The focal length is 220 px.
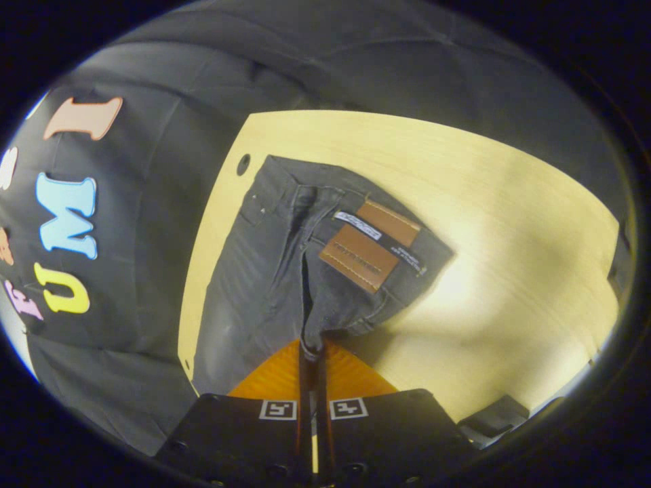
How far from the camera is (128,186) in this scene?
503 mm

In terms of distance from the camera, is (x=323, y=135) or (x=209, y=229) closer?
(x=323, y=135)

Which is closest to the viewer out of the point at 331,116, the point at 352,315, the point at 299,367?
the point at 299,367

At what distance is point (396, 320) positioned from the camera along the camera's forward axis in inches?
7.10

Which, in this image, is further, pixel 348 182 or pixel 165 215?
pixel 165 215

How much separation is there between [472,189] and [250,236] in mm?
302

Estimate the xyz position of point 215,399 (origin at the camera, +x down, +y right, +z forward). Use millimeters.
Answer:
(66, -40, 56)

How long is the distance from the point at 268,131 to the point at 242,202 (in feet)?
0.591

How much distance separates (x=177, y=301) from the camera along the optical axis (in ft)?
2.631

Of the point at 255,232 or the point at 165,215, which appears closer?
the point at 255,232

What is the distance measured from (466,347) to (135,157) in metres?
0.902

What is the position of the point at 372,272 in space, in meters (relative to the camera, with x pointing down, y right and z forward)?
(0.025, 0.038, 0.175)

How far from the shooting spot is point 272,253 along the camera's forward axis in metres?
0.287

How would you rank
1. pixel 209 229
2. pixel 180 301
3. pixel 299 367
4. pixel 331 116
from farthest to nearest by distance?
pixel 180 301 → pixel 209 229 → pixel 331 116 → pixel 299 367

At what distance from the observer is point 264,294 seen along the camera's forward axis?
0.936 feet

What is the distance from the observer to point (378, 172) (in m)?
0.219

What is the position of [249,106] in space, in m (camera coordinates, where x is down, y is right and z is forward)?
(-0.561, -0.244, 0.615)

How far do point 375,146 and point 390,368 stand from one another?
25.7cm

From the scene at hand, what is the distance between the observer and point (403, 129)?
20.4 centimetres

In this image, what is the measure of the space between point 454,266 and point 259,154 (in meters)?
0.398

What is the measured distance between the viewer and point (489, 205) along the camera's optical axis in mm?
141

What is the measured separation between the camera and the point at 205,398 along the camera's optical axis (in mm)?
55

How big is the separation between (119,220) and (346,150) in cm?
78.2
